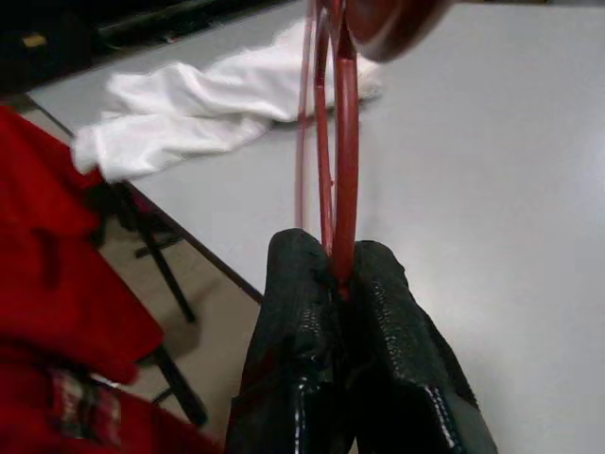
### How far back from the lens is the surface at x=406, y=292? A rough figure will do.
3 in

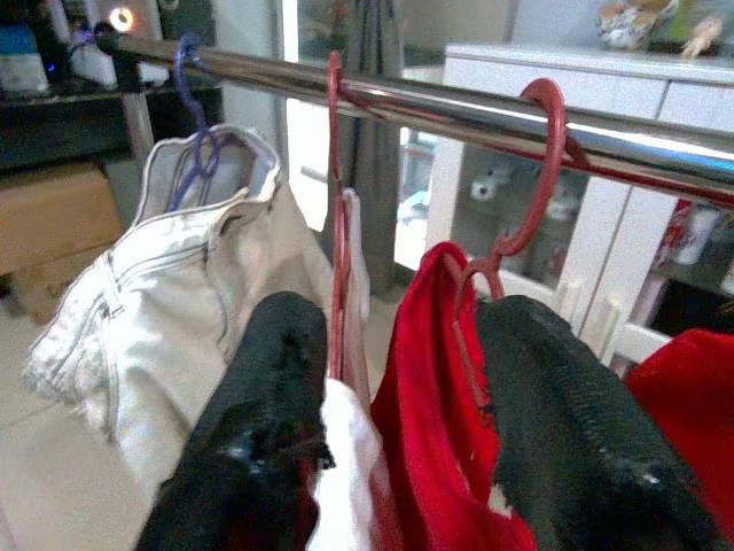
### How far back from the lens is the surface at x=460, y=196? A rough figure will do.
36 in

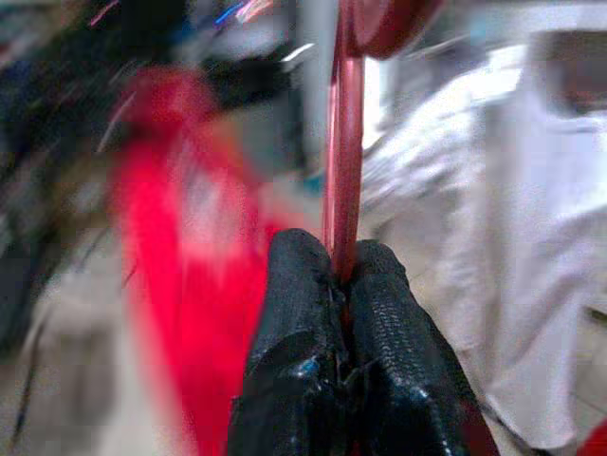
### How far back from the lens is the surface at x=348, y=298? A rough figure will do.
3 in

